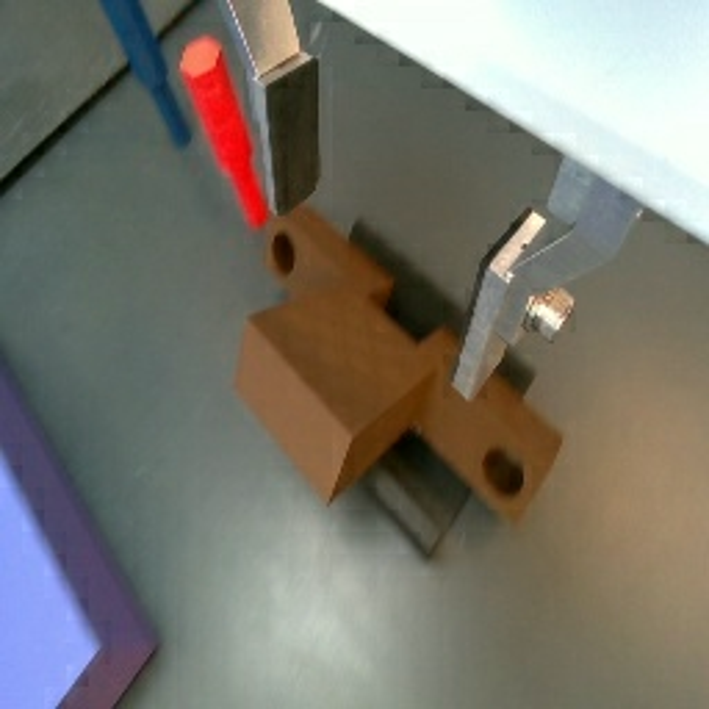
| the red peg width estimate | 0.022 m |
